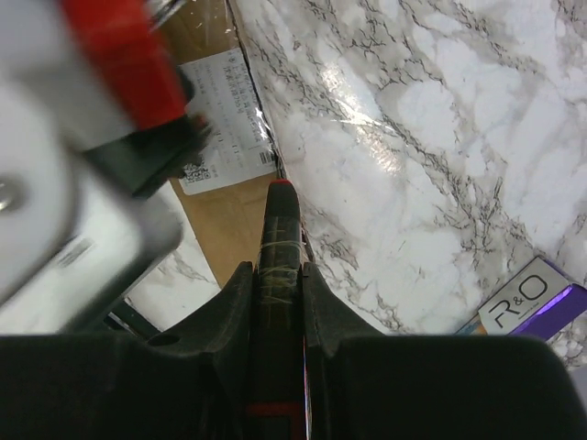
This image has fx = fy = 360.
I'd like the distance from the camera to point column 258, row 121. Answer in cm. 21.9cm
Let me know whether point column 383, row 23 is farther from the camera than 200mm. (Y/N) Y
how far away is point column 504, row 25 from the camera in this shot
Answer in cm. 27.0cm
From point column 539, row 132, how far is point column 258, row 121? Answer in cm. 25.1cm
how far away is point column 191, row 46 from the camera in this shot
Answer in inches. 7.9in
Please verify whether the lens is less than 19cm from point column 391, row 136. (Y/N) N
